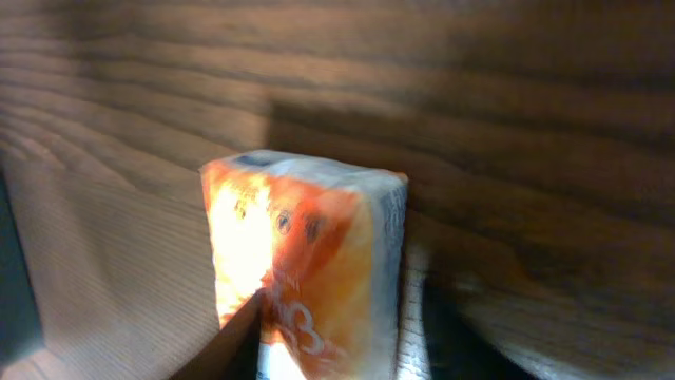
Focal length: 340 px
The spot at pixel (123,46) farther than the spot at pixel (582,173) by, in millimetres?
Answer: 75mm.
Which one is more in the foreground, the spot at pixel (110,61) or the spot at pixel (657,77)?
Answer: The spot at pixel (657,77).
Check: the spot at pixel (590,55) nearer than 30mm to camera? Reply YES or NO.
Answer: NO.
Distance from camera to the spot at pixel (495,217): does it exceed 100mm? Reply YES or NO.
Answer: NO.
What's the camera's distance to the spot at pixel (548,58), in millimetres?
Answer: 68mm.
